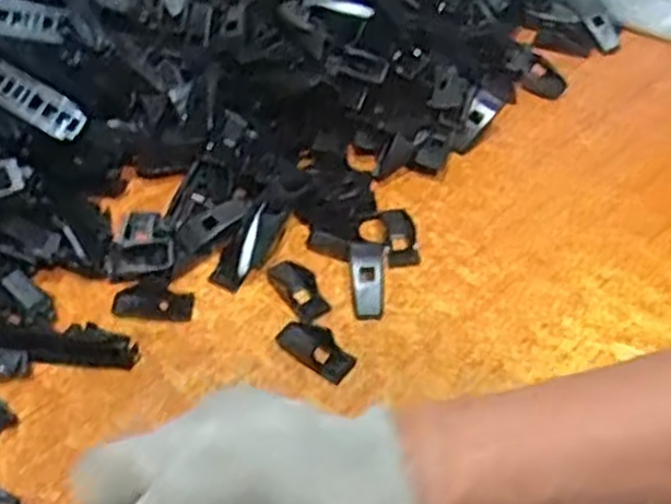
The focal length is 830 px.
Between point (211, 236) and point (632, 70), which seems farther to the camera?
point (632, 70)

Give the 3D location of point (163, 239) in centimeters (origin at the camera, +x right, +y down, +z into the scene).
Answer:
(-9.4, -0.6, 46.0)

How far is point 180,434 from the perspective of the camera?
0.31 meters

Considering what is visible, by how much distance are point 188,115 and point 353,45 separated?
0.361 feet

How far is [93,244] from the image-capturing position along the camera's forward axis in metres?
0.46

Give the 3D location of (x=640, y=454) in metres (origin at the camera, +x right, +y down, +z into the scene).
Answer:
(0.111, 0.073, 0.296)

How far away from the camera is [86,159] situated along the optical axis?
1.564ft

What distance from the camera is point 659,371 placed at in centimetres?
31.6

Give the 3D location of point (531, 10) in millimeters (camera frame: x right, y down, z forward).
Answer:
(142, -174, 602)

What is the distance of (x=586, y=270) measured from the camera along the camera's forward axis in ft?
1.52

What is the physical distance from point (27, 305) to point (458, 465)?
254mm

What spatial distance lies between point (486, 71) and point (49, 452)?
354mm

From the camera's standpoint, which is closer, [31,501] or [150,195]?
[31,501]

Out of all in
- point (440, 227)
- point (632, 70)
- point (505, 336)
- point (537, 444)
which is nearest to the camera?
point (537, 444)

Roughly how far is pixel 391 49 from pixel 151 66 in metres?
0.15

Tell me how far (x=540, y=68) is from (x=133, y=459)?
0.39 m

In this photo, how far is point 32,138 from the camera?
0.46 metres

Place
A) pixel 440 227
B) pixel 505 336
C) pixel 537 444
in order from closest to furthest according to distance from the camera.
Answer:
pixel 537 444 < pixel 505 336 < pixel 440 227

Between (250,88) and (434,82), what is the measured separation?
0.12m

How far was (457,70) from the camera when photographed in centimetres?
53.2

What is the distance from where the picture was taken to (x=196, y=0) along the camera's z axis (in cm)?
53.9

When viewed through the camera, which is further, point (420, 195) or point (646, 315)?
point (420, 195)

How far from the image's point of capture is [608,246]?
47.5 cm
